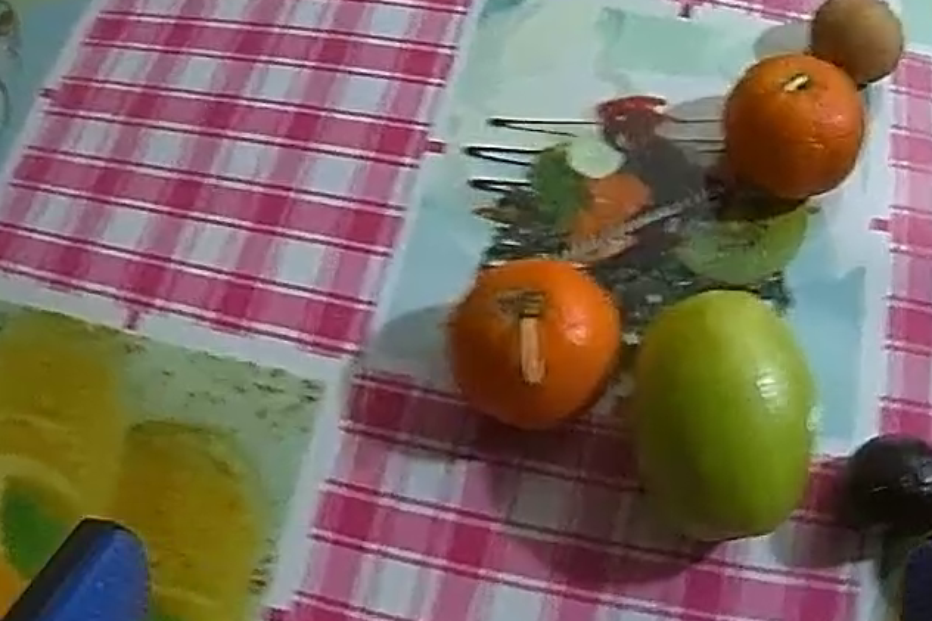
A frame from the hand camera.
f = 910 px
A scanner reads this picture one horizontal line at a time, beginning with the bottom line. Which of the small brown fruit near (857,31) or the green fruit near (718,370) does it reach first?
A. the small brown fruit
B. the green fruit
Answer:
B
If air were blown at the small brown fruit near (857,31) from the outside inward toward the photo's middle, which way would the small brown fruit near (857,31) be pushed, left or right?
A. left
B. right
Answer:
A
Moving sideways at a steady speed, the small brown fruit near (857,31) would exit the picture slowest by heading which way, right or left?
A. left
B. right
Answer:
A
